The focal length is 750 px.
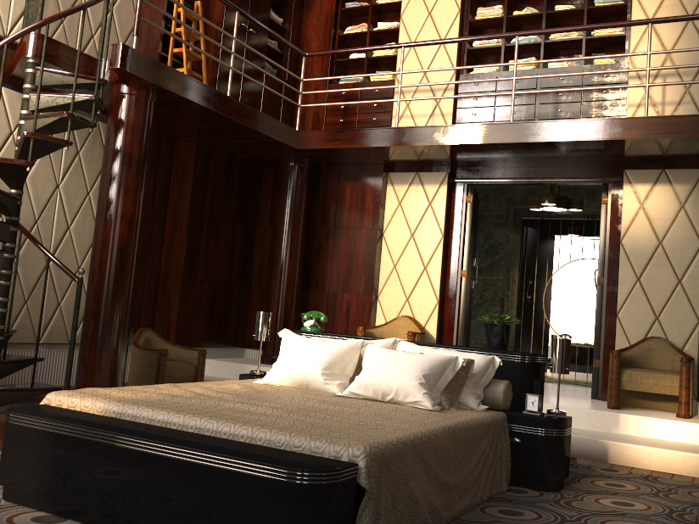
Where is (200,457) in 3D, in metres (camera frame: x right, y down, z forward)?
(-0.46, 0.61, 2.35)

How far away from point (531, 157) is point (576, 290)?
237cm

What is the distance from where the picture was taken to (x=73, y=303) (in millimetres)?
5804

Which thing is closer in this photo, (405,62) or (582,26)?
(582,26)

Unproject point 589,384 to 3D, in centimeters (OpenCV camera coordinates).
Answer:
(243, 124, 768)

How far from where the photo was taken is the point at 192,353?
5992 mm

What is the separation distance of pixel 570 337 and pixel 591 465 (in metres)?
3.46

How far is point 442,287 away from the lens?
674 centimetres

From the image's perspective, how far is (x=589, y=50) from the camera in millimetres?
6642

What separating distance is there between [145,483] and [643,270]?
4638 millimetres

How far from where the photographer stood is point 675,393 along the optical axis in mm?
5335

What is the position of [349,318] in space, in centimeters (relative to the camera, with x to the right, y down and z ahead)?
(0, 52, 695)

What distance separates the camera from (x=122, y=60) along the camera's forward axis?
471 cm

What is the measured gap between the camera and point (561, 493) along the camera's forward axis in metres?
3.73

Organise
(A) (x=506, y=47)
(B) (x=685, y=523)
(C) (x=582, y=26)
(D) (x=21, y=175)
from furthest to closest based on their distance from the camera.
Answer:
(A) (x=506, y=47) → (C) (x=582, y=26) → (D) (x=21, y=175) → (B) (x=685, y=523)

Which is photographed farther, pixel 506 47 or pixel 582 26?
pixel 506 47

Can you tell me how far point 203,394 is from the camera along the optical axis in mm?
3319

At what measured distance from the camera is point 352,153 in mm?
6630

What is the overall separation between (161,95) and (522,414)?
326 centimetres

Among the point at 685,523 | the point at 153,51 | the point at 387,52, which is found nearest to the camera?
the point at 685,523

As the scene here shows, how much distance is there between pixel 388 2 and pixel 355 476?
6003mm

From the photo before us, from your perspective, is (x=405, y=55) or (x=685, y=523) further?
(x=405, y=55)

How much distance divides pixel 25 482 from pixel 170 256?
4062mm
